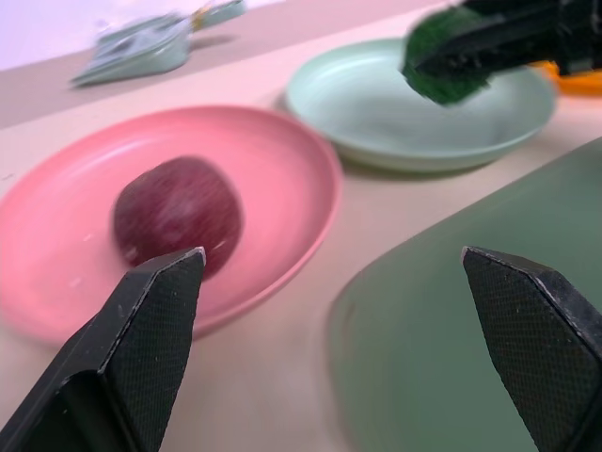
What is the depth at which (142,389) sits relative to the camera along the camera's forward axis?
6.5cm

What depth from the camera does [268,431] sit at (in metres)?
0.138

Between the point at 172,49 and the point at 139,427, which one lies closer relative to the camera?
the point at 139,427

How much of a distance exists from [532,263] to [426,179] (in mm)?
165

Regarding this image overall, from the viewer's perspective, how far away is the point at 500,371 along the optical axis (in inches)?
3.30

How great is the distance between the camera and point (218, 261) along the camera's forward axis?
0.188m

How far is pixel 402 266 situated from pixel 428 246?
0.020m

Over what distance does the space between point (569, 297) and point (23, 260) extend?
0.780 ft

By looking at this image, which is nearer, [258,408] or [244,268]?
[258,408]

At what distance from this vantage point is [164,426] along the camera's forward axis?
0.234 ft

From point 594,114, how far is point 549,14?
161 millimetres

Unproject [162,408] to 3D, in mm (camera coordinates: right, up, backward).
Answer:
(-27, -35, -71)

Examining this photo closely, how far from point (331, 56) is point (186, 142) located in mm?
158

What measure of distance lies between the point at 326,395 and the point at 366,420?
18 mm

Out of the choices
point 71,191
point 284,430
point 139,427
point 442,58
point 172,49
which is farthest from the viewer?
point 172,49

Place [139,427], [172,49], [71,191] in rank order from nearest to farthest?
[139,427], [71,191], [172,49]

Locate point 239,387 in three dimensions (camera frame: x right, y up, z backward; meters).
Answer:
(-0.025, -0.066, -0.152)

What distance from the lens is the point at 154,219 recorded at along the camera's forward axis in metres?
0.166

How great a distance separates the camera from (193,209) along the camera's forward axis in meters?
0.170

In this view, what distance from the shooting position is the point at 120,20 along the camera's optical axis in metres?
0.489

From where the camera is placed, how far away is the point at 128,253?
0.179m

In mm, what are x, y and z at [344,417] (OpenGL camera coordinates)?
(17, -72, -139)
